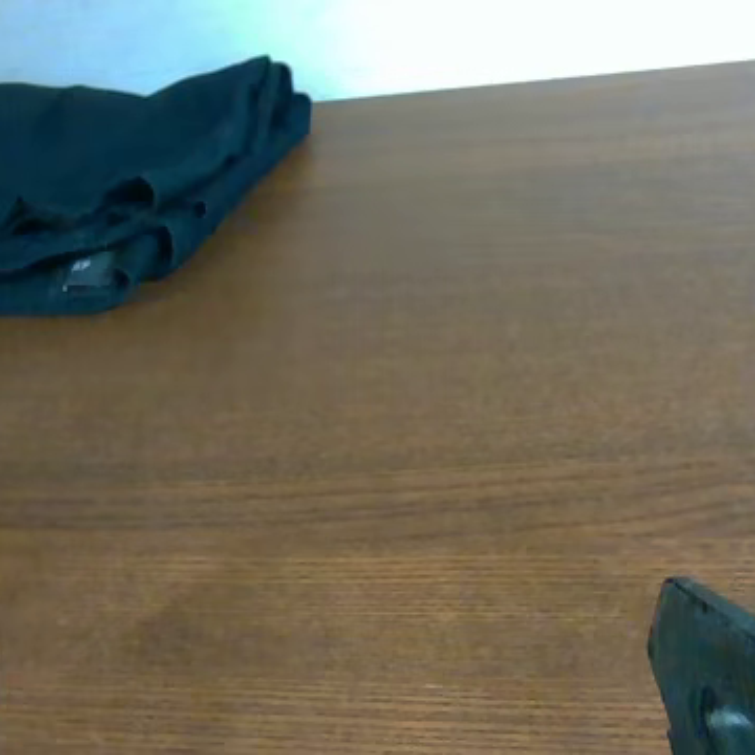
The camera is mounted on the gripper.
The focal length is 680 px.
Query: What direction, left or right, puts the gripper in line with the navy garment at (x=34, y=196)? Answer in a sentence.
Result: Compared with the jaws, the navy garment is off to the left.
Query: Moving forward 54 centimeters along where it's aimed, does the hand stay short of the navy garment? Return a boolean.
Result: false
